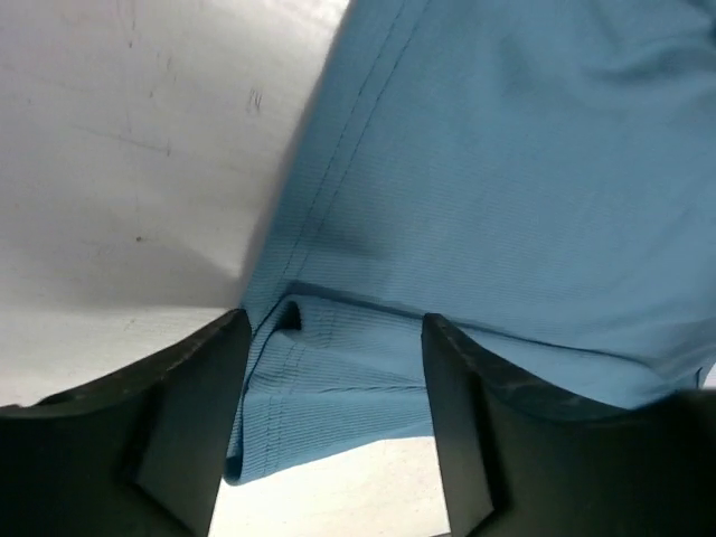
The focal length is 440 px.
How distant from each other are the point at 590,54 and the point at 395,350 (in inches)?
5.13

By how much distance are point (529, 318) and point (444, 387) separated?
0.137m

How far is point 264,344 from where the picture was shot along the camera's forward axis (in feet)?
0.544

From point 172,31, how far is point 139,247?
0.061 m

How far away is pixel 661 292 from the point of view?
261mm

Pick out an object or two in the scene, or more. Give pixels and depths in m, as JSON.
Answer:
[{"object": "doubled hem", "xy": [324, 380], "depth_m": 0.190}]

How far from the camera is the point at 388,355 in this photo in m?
0.193

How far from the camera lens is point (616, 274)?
23.1cm

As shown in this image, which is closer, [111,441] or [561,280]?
[111,441]

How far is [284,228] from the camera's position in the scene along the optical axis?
0.461 ft

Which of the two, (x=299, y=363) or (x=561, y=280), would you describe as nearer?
(x=299, y=363)

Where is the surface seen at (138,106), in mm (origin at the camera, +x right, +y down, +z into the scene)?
(-51, -40, 105)

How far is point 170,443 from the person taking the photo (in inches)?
3.43

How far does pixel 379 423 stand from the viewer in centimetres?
22.5

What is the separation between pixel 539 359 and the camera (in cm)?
25.4

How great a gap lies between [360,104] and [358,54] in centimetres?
1.3

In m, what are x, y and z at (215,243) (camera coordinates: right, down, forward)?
(-0.042, -0.009, 0.137)

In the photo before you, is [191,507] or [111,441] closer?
[111,441]
